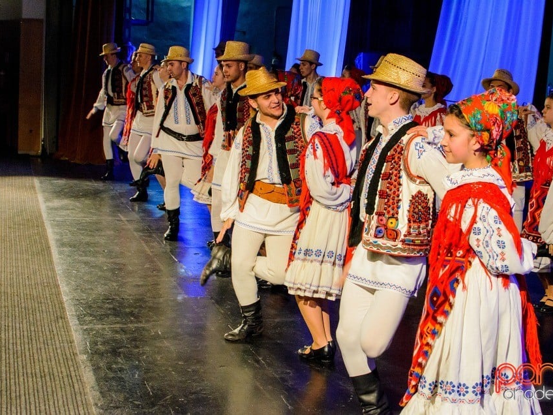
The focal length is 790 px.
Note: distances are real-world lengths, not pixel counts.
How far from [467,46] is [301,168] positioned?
5137mm

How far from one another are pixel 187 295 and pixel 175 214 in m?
1.78

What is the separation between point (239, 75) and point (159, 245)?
5.15 ft

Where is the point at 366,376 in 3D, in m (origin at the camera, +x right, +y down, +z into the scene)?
(0.34, 0.64, 2.99)

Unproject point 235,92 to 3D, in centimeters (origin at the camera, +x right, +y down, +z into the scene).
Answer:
(-29, -82, 563)

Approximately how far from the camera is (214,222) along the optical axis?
19.6 ft

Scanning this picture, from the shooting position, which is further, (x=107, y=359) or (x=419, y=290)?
(x=419, y=290)

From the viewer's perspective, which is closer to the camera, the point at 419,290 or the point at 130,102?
the point at 419,290

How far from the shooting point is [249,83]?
3.92 meters

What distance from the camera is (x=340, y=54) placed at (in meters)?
10.1

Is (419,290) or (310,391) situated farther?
(419,290)

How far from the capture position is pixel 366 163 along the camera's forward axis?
3.00 m

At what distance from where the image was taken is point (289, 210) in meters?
3.88

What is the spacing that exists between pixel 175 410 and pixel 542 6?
6.09 meters

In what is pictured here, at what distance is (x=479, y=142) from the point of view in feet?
8.02

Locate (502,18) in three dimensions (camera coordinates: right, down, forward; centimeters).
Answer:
(224, -187, 776)

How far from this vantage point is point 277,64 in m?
12.2

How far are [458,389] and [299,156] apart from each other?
1723 mm

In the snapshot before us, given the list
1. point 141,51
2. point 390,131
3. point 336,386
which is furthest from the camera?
point 141,51

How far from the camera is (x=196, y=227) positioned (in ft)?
23.5

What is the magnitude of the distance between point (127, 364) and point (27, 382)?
471 millimetres

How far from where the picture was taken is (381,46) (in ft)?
38.5

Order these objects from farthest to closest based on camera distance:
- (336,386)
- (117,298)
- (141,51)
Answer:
1. (141,51)
2. (117,298)
3. (336,386)
